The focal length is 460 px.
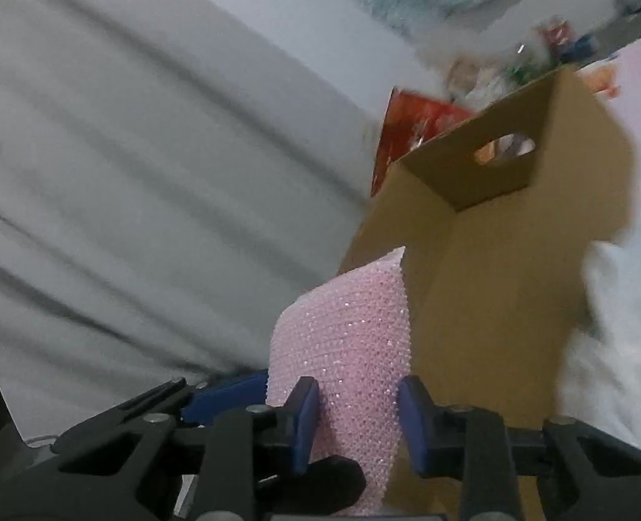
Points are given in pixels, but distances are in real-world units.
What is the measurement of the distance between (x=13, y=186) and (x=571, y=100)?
1437mm

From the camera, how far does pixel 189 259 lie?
1.48 m

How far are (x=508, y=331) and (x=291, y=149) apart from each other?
57.25 inches

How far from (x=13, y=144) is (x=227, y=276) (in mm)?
858

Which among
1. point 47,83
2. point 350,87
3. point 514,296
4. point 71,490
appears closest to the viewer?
point 71,490

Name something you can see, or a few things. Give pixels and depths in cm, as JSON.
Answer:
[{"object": "grey curtain", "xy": [39, 179], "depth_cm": 123.1}]

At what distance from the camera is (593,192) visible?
34.0cm

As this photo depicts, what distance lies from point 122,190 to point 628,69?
1375 millimetres

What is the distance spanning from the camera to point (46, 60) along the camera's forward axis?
123.9 cm

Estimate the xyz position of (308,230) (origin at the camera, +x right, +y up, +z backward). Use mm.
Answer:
(-43, 109, -1666)

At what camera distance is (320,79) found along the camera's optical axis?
1809 millimetres

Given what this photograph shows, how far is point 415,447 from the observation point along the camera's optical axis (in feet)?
0.31

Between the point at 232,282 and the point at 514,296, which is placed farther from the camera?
the point at 232,282

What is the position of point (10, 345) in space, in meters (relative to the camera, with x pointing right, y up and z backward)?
(-0.975, -0.238, -1.191)

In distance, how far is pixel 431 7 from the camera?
1.50 m

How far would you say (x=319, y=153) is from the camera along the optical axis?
168.7 centimetres

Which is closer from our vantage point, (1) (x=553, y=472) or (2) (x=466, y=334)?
(1) (x=553, y=472)

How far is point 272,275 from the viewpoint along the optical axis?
1.62 m
